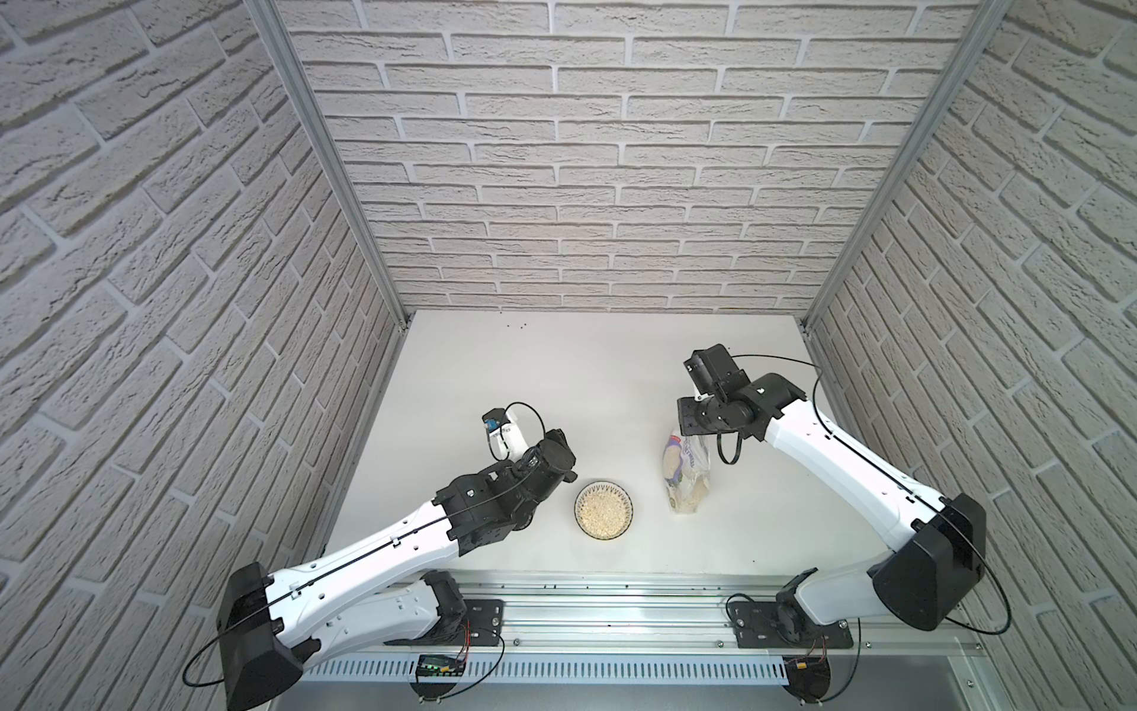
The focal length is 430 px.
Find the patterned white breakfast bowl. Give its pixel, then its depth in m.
(603, 509), 0.827 m
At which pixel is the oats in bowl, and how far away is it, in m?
(603, 511), 0.827 m
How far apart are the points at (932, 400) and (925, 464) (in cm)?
12.9
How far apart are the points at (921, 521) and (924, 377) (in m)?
0.557
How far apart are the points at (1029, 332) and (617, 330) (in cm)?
81.8
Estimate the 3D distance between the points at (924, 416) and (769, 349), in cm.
38.6
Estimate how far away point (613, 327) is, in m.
1.228
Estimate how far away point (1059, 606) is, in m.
0.607
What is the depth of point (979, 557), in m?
0.431
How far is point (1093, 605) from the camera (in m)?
0.565
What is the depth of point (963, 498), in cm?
43.8
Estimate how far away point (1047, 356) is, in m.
0.619
